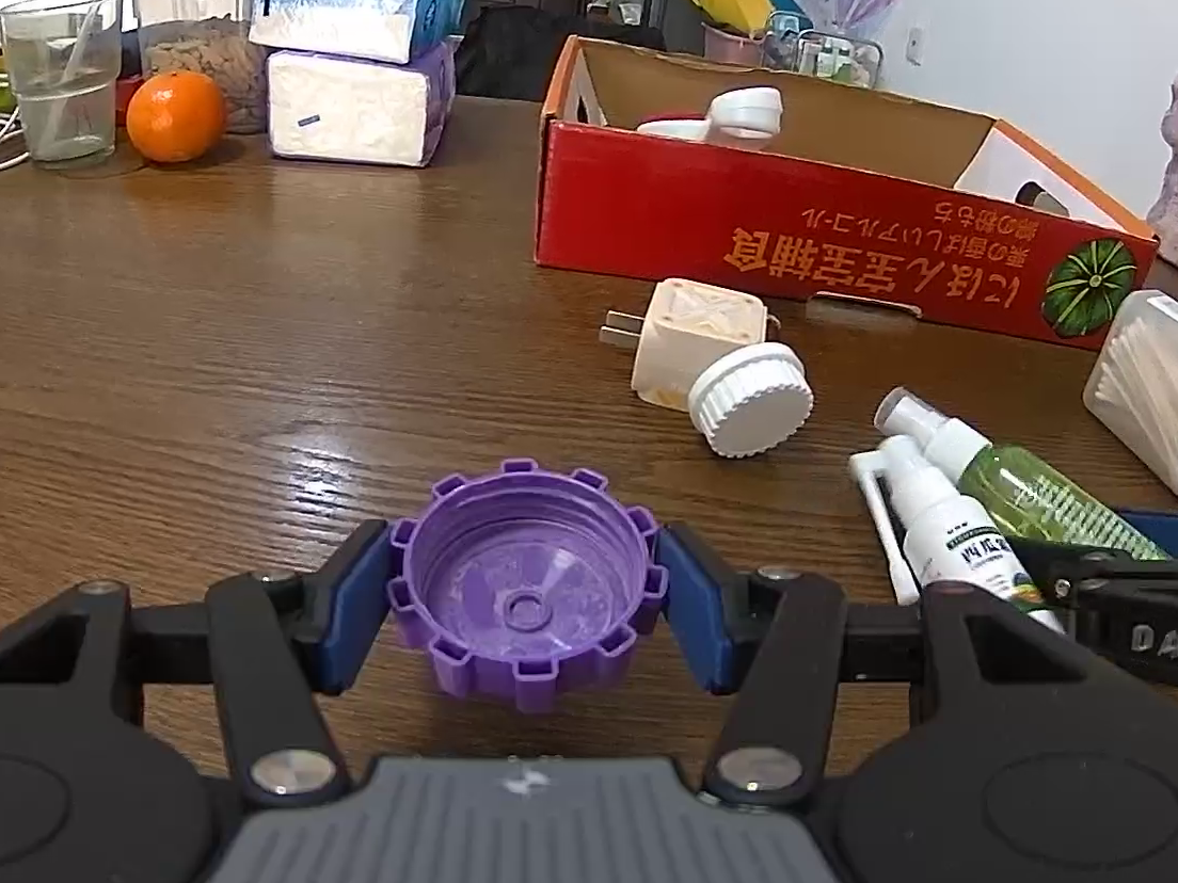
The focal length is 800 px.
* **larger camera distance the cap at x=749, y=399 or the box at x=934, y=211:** box
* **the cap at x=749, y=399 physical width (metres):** 0.039
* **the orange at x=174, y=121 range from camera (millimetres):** 429
